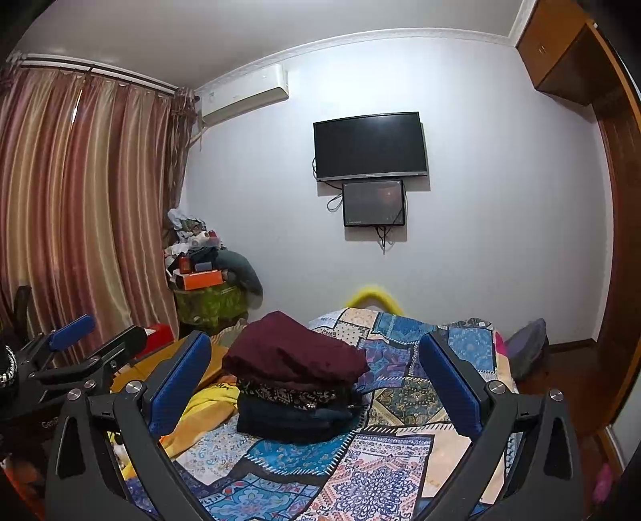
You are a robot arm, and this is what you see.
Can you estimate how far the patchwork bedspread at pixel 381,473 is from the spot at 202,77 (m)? 2.74
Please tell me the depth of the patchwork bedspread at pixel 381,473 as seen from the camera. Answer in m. 0.31
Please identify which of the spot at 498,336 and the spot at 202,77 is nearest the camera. spot at 498,336
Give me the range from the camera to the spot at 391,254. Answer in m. 1.55
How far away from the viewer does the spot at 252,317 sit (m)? 2.05
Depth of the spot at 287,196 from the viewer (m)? 1.74
